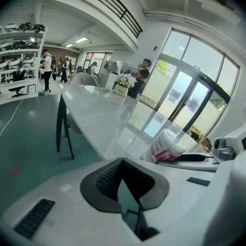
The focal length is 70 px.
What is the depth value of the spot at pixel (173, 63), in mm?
2083
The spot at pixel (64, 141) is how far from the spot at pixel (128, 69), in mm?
3258
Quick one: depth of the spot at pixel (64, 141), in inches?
29.9
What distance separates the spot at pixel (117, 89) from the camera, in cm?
56.7
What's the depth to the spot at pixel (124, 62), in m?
2.687
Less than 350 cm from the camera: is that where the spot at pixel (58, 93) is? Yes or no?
Yes.
